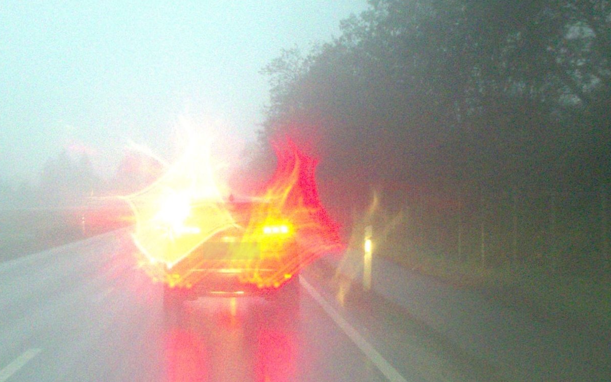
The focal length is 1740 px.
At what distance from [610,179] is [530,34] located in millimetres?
7203

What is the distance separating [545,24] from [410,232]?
7.84 meters

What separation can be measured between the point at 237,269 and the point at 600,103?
17.0 m

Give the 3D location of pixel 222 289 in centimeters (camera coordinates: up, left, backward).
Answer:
(-120, 101, -2124)

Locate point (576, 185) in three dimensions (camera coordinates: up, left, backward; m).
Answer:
(0.13, -6.31, -40.88)

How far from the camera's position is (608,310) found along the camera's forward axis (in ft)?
85.1

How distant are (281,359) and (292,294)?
0.81m

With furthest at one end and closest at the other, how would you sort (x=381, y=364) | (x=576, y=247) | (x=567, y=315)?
(x=576, y=247), (x=567, y=315), (x=381, y=364)

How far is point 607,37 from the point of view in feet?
99.5

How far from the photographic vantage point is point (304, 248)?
21.1 m

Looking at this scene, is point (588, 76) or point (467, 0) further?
point (588, 76)

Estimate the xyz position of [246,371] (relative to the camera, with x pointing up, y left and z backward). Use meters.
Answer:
(-2.18, 0.71, -21.10)

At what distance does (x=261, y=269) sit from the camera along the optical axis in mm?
21147

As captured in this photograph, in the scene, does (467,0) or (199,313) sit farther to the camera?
(467,0)

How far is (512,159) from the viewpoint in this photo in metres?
53.7

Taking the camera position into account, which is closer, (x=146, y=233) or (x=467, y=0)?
(x=146, y=233)

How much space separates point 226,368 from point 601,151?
70.8ft

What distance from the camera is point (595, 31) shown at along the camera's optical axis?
30.7 m

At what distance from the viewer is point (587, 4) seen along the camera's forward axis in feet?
112

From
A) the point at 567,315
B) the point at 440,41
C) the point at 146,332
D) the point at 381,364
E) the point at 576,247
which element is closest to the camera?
the point at 381,364

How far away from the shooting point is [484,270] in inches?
1543

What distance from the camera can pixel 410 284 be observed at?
2860cm

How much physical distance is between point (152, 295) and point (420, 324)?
11.2 feet
